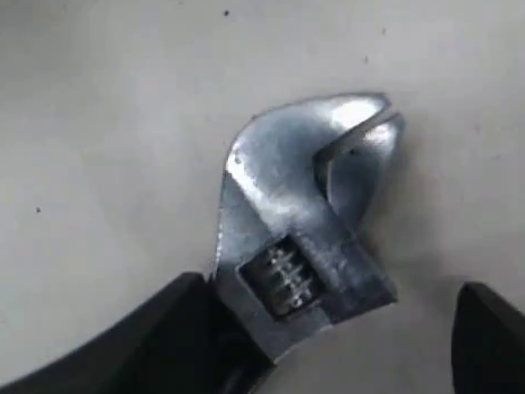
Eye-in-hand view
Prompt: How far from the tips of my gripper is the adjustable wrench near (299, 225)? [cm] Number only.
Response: 2.6

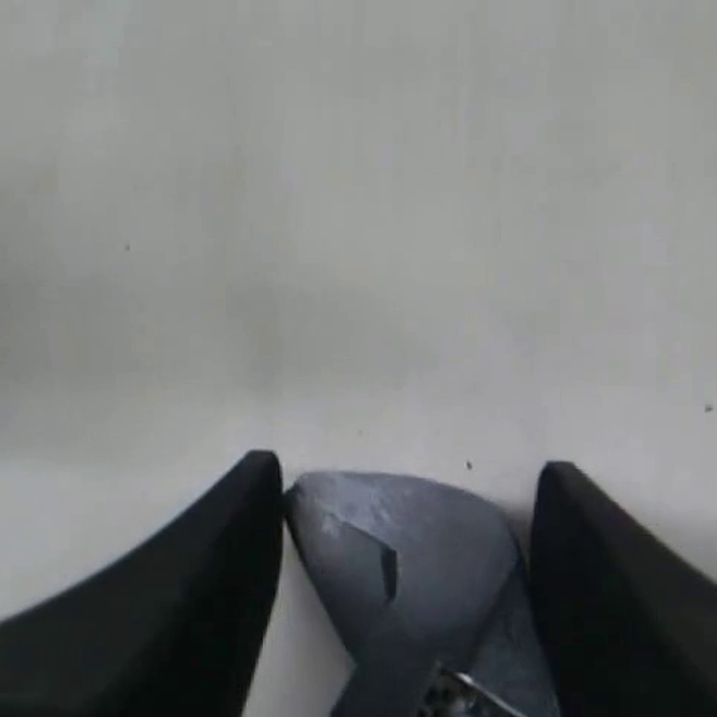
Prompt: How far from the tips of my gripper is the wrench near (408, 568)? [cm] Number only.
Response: 1.1

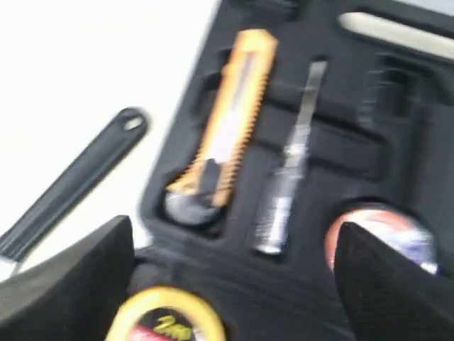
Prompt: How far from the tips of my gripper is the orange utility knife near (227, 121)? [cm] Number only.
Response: 12.6

